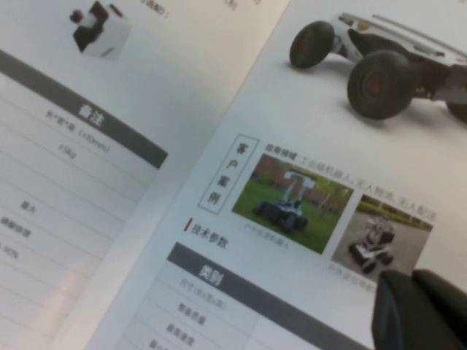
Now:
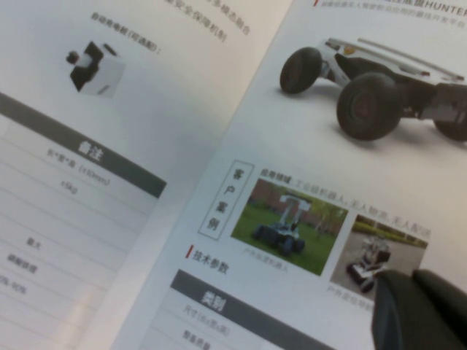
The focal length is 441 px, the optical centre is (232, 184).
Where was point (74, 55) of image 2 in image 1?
[78, 14]
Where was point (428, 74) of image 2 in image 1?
[443, 55]
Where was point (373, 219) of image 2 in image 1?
[378, 199]
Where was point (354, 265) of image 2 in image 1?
[357, 245]
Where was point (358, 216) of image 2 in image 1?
[364, 195]
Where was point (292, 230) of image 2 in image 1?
[296, 207]
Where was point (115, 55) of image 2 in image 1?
[121, 16]
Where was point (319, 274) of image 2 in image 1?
[320, 252]
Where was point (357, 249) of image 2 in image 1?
[361, 229]
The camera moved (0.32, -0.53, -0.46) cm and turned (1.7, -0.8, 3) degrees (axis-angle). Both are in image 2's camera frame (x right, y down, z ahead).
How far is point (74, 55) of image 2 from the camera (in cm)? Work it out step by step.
Same point in image 1: (78, 14)
Lens distortion: small
With the camera's turn undone = (78, 14) rotated by (-1.7, 0.8, -3) degrees = (78, 38)
Shift in y = 38 − 55 = -17 px
Pixels from centre = 38 − 184 = -146 px
Depth = (focal length × move down − pixels from centre × move ahead) ÷ shift = (441 × (-0.53) − (-146) × (-0.46)) ÷ (-17) = (-233.73 − 67.16) ÷ (-17) = -300.89 ÷ (-17) = 17.7 cm
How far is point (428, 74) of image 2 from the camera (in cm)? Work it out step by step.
Same point in image 1: (443, 55)
Lens distortion: small
With the camera's turn undone = (443, 55) rotated by (-1.7, 0.8, -3) degrees = (442, 57)
Shift in y = 57 − 74 = -17 px
Pixels from centre = 57 − 184 = -127 px
Depth = (focal length × move down − pixels from centre × move ahead) ÷ shift = (441 × (-0.53) − (-127) × (-0.46)) ÷ (-17) = (-233.73 − 58.42) ÷ (-17) = -292.15 ÷ (-17) = 17.2 cm
